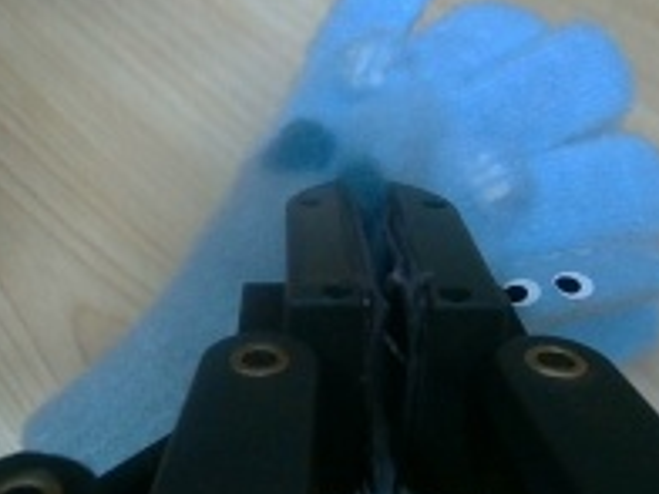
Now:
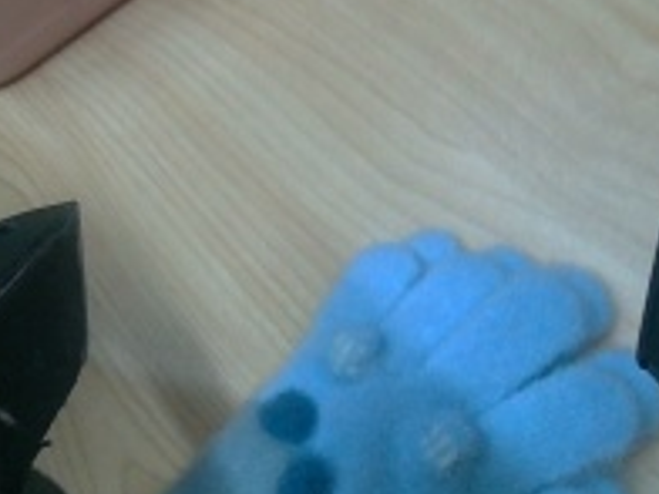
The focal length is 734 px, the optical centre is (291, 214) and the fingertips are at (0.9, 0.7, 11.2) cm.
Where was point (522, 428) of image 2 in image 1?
[571, 184]
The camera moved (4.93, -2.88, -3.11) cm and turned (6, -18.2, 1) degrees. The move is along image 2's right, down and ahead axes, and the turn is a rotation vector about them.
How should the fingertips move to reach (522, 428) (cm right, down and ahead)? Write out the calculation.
Same point in image 1: (571, 184)
Lens distortion: small
With the camera's turn undone = (571, 184) rotated by (-6, 18.2, -1) degrees = (888, 255)
Shift in x = 888 − 522 = 366 px
Pixels from centre = 888 − 291 = 597 px
Depth = (focal length × move right − pixels from centre × move ahead) / shift = (734 × 4.93 − 597 × (-3.11)) / 366 = (3618.62 − (-1856.67)) / 366 = 5475.29 / 366 = 15.0 cm
Right of the camera = (x − centre x) × depth / focal length = (522 − 291) × 15.0 / 734 = 4.7 cm
Down from the camera = (y − centre y) × depth / focal length = (428 − 214) × 15.0 / 734 = 4.4 cm
From the fingertips = (right, down, depth) − fingertips = (4.7, 4.4, 15.0) − (0.9, 0.7, 11.2) = (3.8, 3.7, 3.8) cm
Between the fingers? no
